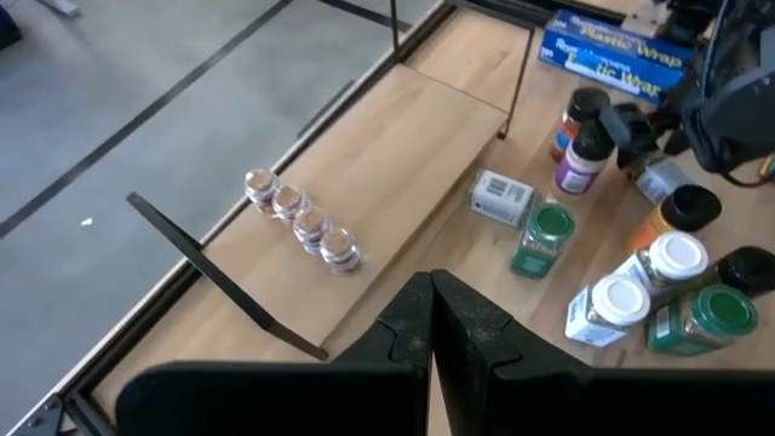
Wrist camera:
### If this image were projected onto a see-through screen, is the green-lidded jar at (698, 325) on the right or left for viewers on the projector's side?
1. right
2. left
1. right

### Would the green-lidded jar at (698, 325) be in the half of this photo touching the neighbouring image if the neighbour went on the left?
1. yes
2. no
2. no

